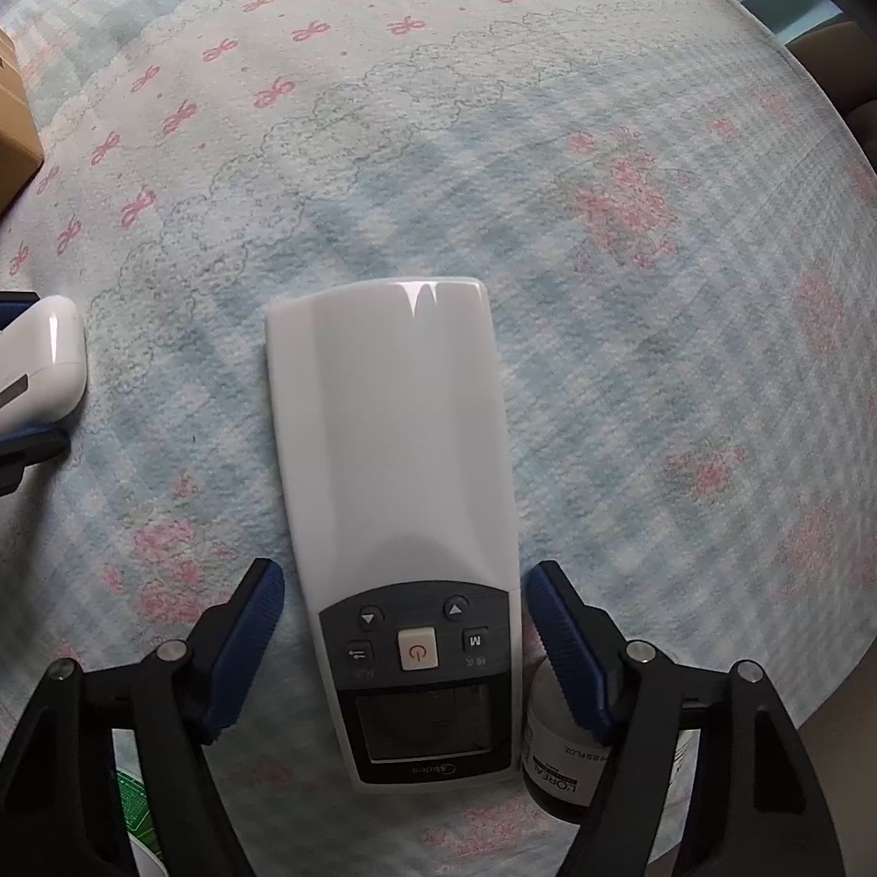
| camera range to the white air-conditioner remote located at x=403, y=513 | 10.2 cm |
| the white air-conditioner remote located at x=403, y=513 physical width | 5.9 cm |
